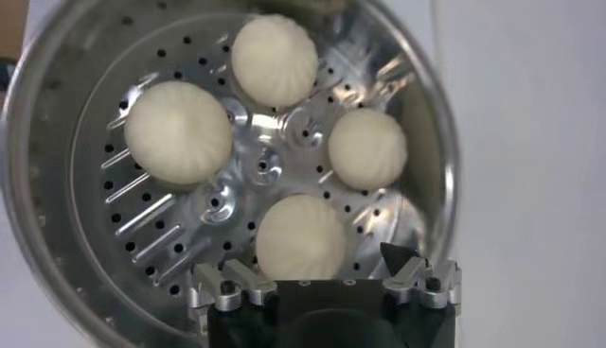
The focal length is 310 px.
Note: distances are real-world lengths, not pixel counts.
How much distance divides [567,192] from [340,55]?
320 millimetres

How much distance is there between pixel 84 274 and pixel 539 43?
1.804ft

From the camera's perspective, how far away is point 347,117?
0.28 m

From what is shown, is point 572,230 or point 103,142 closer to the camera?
point 103,142

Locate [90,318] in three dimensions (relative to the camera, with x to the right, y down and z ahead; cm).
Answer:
(-11.0, 7.1, 15.9)

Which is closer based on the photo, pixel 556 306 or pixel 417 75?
pixel 417 75

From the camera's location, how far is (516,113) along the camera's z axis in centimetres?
42.8

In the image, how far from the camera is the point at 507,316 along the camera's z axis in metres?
0.37

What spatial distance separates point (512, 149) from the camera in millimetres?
417

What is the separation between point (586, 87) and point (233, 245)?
17.53 inches

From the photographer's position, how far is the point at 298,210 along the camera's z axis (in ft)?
0.77

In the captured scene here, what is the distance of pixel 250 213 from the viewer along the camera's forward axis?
26.3cm

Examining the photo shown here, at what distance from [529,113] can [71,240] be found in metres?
0.52

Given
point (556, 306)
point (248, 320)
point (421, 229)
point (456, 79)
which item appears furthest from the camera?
point (456, 79)

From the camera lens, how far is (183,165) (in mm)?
216

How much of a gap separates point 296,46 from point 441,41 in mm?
324

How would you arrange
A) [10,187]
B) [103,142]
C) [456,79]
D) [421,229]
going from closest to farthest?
[10,187]
[103,142]
[421,229]
[456,79]

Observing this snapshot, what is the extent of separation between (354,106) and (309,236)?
0.15m

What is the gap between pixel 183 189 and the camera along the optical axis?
0.25 m

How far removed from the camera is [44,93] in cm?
18.0

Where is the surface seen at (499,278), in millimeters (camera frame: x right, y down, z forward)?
(234, 119, 373)

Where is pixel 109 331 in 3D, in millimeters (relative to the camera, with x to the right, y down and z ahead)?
(-103, 79, 162)

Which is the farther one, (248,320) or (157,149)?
(157,149)
